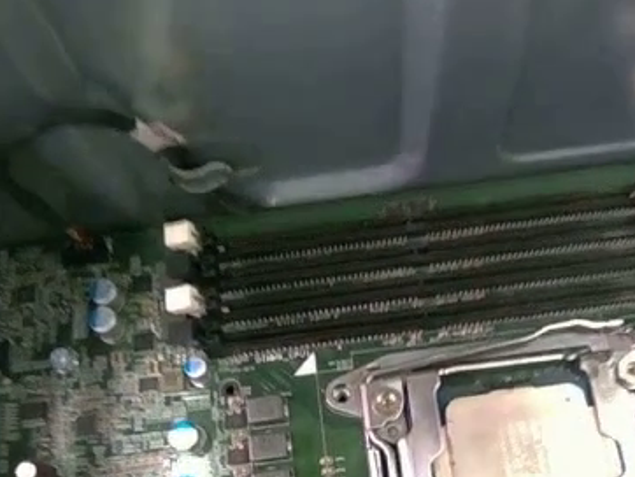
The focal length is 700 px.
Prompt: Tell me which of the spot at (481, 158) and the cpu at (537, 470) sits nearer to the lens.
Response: The cpu at (537, 470).

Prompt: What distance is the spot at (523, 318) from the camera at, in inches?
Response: 8.0 in.

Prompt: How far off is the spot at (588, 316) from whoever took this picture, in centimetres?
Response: 20.2 cm.

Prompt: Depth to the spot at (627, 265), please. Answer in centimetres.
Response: 20.6 cm.

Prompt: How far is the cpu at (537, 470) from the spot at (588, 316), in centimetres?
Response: 5.0 cm.

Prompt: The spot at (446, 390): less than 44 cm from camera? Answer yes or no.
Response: Yes.

